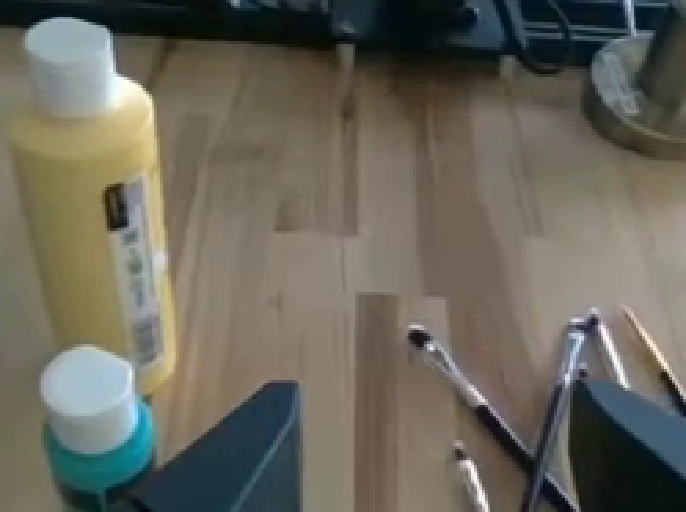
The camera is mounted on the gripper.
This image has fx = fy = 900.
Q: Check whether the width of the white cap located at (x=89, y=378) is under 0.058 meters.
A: Yes.
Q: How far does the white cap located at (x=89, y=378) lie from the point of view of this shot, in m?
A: Approx. 0.27 meters.
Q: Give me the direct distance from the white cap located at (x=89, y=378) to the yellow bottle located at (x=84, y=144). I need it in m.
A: Approx. 0.08 meters.
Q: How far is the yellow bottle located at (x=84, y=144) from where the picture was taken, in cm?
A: Approx. 29 centimeters.
